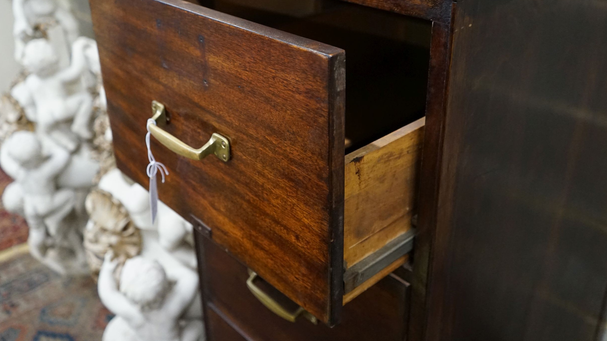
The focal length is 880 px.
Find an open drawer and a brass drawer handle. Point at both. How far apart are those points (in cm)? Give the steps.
Open drawer: pixel (267, 140), depth ~ 92.9 cm
Brass drawer handle: pixel (183, 147), depth ~ 99.8 cm
Difference in the image plane ~ 9.9 cm
Depth difference = 99.8 - 92.9 = 6.9 cm
Total distance = sqrt(difference in the image plane**2 + depth difference**2) = sqrt(9.9**2 + 6.9**2) = 12.1 cm
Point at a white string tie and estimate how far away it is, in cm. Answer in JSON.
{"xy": [153, 173], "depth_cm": 111.4}
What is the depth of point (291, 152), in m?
0.907
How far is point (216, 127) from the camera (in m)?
0.989
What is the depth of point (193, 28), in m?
0.964
